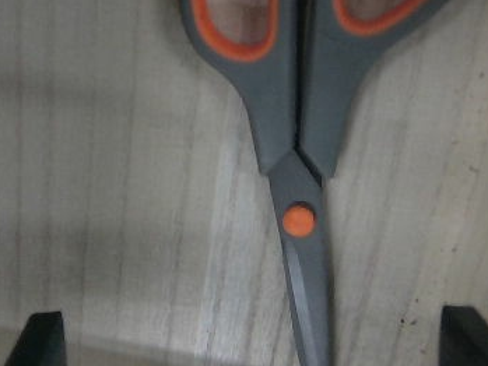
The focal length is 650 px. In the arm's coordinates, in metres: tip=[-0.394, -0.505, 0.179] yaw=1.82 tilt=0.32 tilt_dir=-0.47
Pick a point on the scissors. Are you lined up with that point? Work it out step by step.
Scissors: pixel (291, 138)
Going straight down, the gripper lands at: (272, 217)
Offset right in the image ≈ 0.004 m
Offset up in the image ≈ 0.029 m
Image right, in the arm's axes = (cos(yaw), sin(yaw)) = (cos(1.82), sin(1.82)) = (-0.247, 0.969)
Image up, in the arm's axes = (-sin(yaw), cos(yaw)) = (-0.969, -0.247)
Move = offset right × image right + offset up × image up = 0.004 × (-0.247, 0.969) + 0.029 × (-0.969, -0.247) = (-0.029, -0.003) m
Target = tip + move = (-0.394, -0.505) + (-0.029, -0.003) = (-0.423, -0.508) m
Distance to move = √((-0.029)² + (-0.003)²) = 0.029 m
Lined up (within 0.02 m)? 0.029 ≥ 0.02, so no
